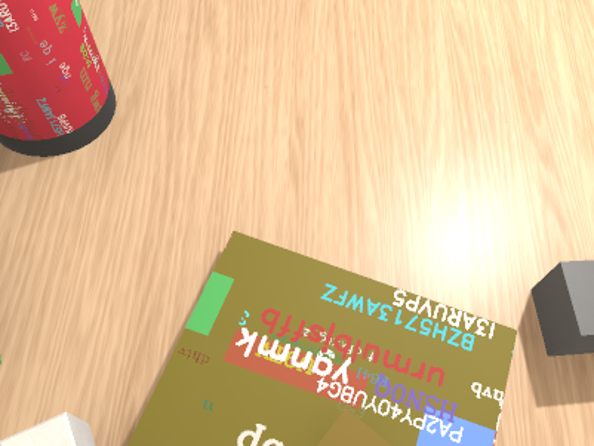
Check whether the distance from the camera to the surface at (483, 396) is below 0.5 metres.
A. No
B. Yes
B. Yes
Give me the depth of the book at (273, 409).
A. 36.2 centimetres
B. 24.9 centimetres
B. 24.9 centimetres
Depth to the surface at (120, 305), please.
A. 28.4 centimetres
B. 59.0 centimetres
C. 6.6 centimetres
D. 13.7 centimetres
A. 28.4 centimetres
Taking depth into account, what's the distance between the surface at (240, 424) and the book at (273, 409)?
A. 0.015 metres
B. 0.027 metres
A. 0.015 metres
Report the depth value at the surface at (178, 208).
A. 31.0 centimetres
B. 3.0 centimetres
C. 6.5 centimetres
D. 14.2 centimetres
A. 31.0 centimetres
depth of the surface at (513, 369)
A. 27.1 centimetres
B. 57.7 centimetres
A. 27.1 centimetres
